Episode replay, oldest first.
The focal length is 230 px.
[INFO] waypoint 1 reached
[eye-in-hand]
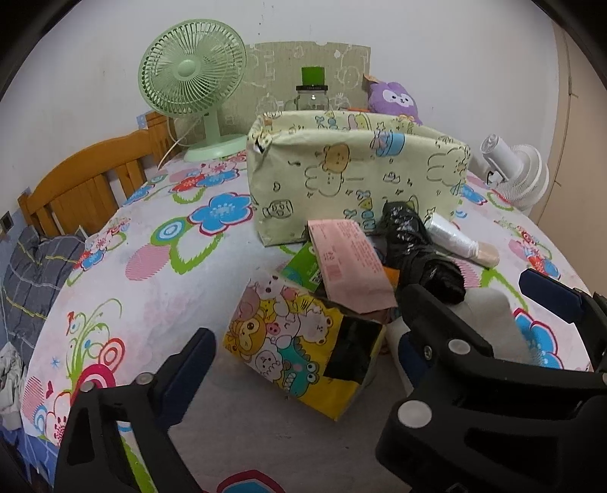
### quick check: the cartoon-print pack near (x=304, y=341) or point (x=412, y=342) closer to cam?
Point (x=412, y=342) is in front.

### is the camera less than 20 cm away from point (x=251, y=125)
No

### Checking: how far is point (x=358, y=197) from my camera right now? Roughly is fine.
Somewhere near 18 cm.

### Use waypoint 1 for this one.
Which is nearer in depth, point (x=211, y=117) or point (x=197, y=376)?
Point (x=197, y=376) is in front.

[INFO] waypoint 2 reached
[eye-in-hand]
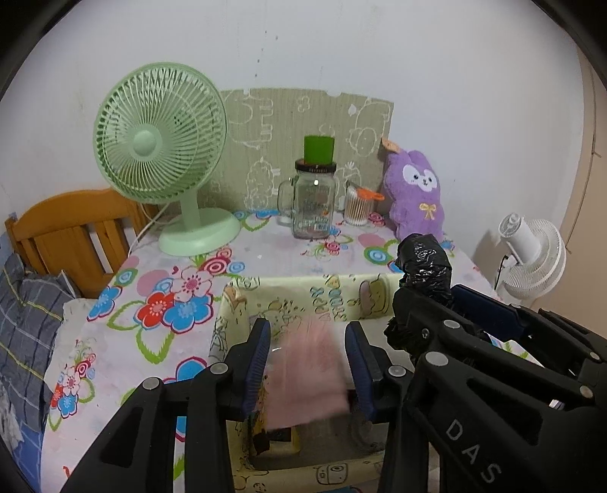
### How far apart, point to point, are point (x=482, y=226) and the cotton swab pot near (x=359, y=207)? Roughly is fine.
About 51 cm.

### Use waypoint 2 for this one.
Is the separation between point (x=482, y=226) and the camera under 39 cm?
No

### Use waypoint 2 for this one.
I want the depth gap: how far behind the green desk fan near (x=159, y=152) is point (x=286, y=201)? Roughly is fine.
It's 29 cm farther away.

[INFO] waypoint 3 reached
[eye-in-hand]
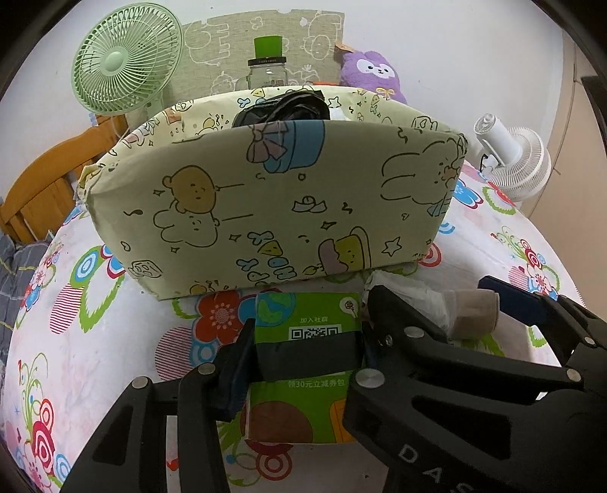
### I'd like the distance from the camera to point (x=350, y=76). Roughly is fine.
Somewhere near 37 cm.

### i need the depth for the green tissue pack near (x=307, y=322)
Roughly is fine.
It's roughly 10 cm from the lens.

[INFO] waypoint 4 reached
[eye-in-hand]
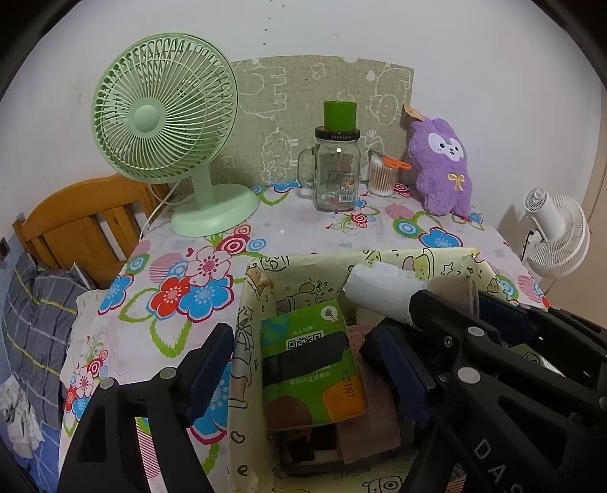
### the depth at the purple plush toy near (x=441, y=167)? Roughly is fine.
36 cm from the camera.

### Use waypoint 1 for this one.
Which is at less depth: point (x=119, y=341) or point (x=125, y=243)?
Point (x=119, y=341) is the nearer one.

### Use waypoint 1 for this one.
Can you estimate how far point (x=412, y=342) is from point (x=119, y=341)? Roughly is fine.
Around 19 cm, point to point.

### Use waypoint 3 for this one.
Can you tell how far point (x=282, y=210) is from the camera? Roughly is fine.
Approximately 10 cm.

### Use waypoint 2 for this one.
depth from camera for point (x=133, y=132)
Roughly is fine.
20 cm from the camera.

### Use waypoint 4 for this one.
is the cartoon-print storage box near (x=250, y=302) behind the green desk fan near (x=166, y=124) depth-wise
No

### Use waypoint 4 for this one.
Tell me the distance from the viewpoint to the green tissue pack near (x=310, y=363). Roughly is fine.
12 cm, roughly.

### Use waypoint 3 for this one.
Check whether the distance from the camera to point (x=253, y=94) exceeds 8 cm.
Yes

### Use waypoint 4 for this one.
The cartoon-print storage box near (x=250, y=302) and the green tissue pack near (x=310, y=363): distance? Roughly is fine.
Roughly 5 cm.

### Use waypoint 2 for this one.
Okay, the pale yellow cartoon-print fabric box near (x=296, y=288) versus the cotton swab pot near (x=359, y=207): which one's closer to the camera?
The pale yellow cartoon-print fabric box, it seems.

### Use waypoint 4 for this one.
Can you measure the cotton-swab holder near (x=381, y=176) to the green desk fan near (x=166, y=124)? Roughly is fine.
Around 37 cm, point to point.

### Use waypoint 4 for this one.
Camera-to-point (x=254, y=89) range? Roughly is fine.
It's about 35 cm away.

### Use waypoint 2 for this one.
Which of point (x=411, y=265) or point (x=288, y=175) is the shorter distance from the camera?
It's point (x=411, y=265).

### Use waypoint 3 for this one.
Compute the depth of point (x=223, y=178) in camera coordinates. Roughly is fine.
Somewhere near 8 cm.

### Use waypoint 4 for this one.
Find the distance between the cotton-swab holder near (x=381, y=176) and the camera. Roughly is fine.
Estimated at 41 cm.

